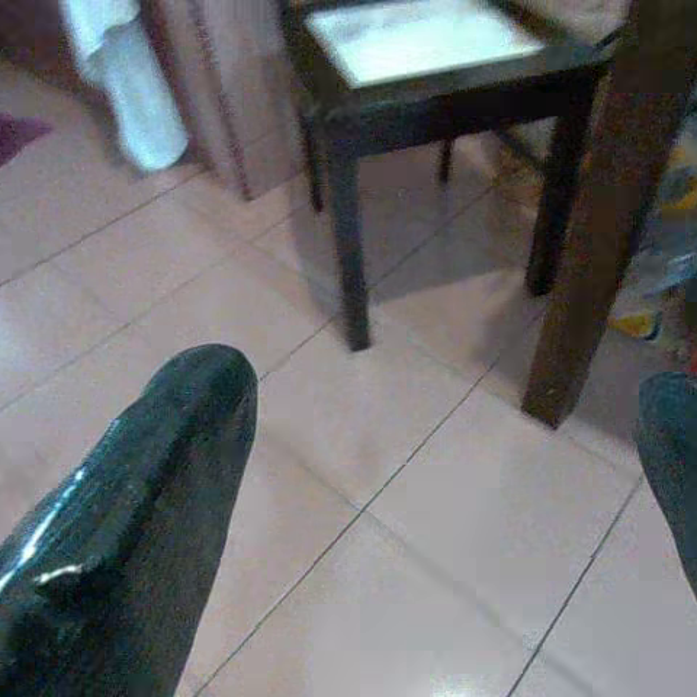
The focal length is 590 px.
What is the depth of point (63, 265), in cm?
109.7
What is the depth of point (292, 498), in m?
0.820
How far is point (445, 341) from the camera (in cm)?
98.0
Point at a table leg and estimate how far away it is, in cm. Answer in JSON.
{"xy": [654, 76], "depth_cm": 47.5}
